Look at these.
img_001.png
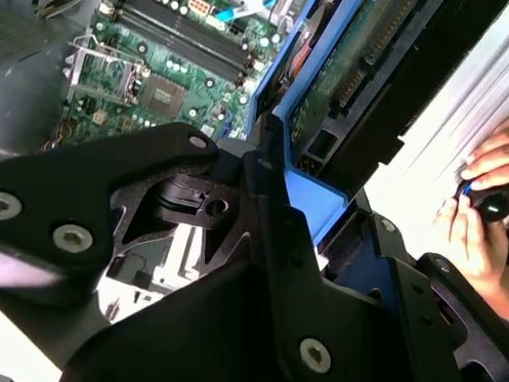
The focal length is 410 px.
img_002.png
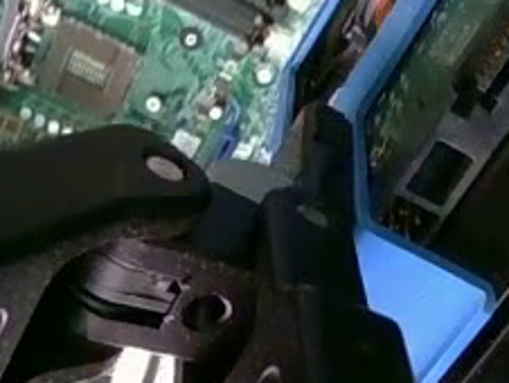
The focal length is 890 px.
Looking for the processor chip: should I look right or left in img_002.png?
Left.
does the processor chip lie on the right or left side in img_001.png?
Left.
